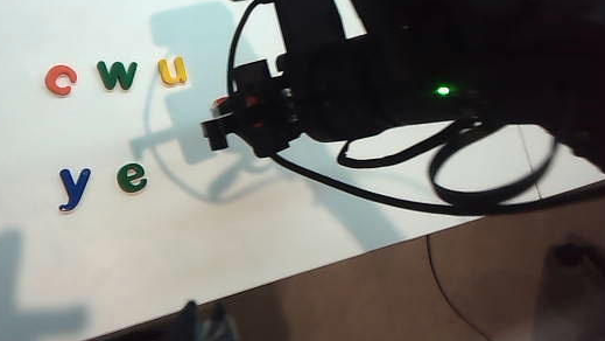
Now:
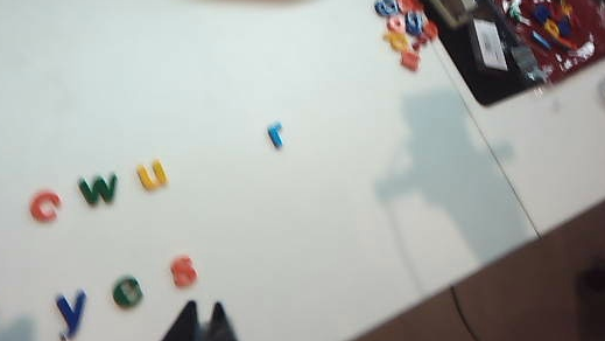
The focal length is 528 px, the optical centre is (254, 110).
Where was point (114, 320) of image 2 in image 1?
[116, 200]
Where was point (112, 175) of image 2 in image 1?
[132, 63]
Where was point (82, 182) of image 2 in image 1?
[101, 65]
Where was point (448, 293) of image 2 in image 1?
[422, 240]
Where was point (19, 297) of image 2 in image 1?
[27, 162]
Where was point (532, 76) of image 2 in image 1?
hidden
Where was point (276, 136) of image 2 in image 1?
hidden
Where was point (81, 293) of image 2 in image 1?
[86, 170]
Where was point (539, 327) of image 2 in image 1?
[501, 289]
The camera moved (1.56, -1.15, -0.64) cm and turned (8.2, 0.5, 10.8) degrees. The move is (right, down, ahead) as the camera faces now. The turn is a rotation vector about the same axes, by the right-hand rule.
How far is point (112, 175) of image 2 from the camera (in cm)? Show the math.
Same point in image 1: (132, 63)
Lens distortion: small
With the camera's turn undone = (132, 63) rotated by (-8.2, -0.5, -10.8) degrees = (128, 162)
Disparity in x = 128 − 112 = 16 px
Pixels from centre = 128 − 254 = -126 px
Depth = (focal length × move right − pixels from centre × move ahead) ÷ disparity = (528 × 1.56 − (-126) × (-0.64)) ÷ 16 = (823.68 − 80.64) ÷ 16 = 743.04 ÷ 16 = 46.4 cm
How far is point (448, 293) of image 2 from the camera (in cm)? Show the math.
Same point in image 1: (422, 240)
Lens distortion: small
With the camera's turn undone = (422, 240) rotated by (-8.2, -0.5, -10.8) degrees = (453, 287)
Disparity in y = 287 − 293 = -6 px, too small to triangulate
Depth ≈ 145.3 cm
